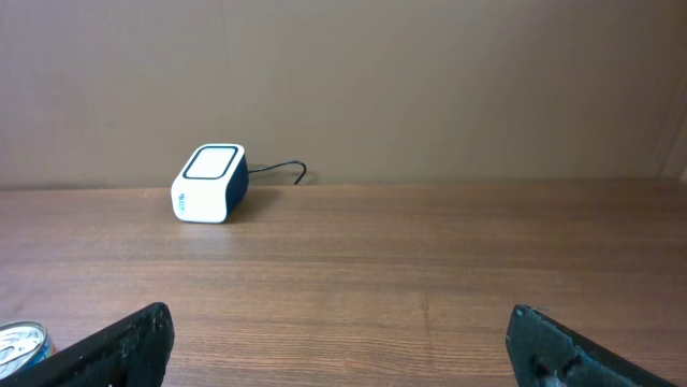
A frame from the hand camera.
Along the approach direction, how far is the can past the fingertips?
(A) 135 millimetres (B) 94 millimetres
A
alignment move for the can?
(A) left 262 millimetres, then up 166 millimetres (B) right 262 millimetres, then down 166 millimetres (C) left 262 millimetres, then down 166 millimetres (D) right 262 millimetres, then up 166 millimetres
C
